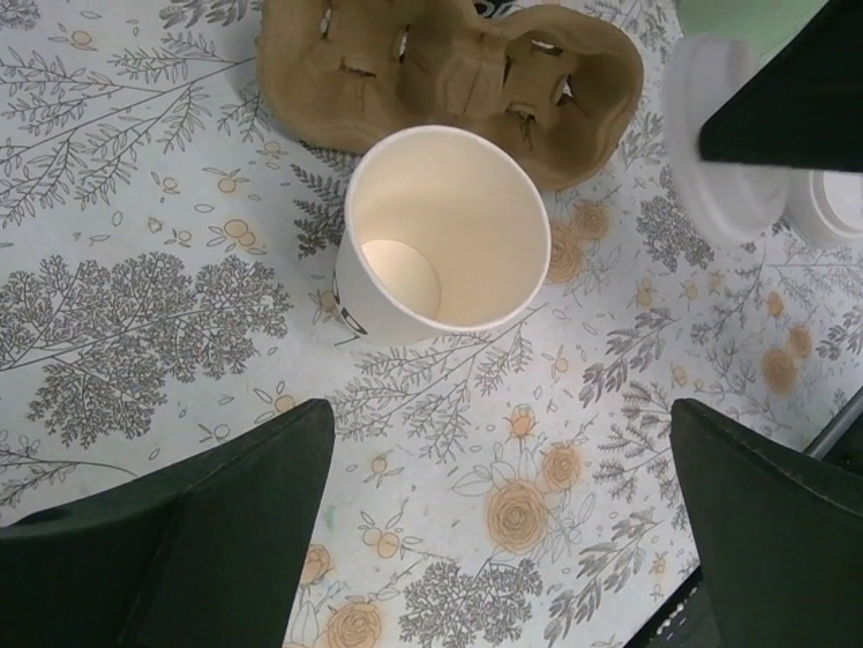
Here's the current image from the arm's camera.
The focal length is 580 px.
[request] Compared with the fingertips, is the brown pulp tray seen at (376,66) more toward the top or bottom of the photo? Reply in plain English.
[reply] The brown pulp tray seen at (376,66) is closer to the top edge than the fingertips.
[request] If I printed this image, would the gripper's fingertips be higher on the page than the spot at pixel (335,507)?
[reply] Yes.
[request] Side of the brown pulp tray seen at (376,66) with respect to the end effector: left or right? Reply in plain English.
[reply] The brown pulp tray seen at (376,66) is positioned to the gripper's left.
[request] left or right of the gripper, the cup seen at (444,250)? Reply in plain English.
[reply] To line up with the cup seen at (444,250), the gripper must shift left.
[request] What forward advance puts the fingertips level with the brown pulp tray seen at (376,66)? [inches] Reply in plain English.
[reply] The fingertips would come level with the brown pulp tray seen at (376,66) after a forward move of 10.1 inches.
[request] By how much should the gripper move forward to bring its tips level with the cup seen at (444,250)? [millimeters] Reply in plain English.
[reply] In the gripper's forward direction, the gap from the tips to the cup seen at (444,250) measures 161 millimeters.
